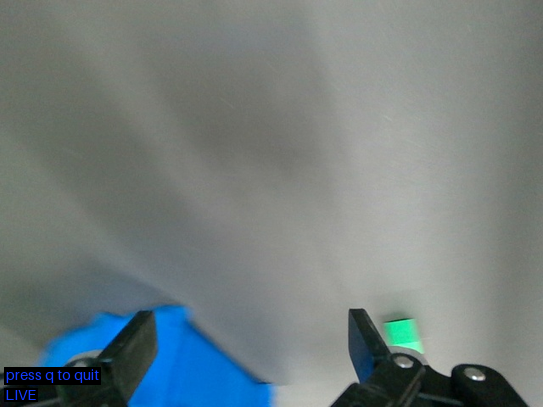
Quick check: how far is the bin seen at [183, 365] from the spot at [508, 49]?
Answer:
about 18.9 inches
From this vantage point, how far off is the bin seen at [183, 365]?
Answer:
about 17.1 inches
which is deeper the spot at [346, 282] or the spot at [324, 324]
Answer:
the spot at [324, 324]
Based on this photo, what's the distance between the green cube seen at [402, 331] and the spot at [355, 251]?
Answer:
about 6.8 inches
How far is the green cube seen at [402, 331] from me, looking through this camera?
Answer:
about 18.2 inches
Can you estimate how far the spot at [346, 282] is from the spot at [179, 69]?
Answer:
about 11.9 inches
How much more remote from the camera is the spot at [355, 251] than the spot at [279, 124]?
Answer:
about 3.7 inches
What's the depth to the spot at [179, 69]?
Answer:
about 10.2 inches
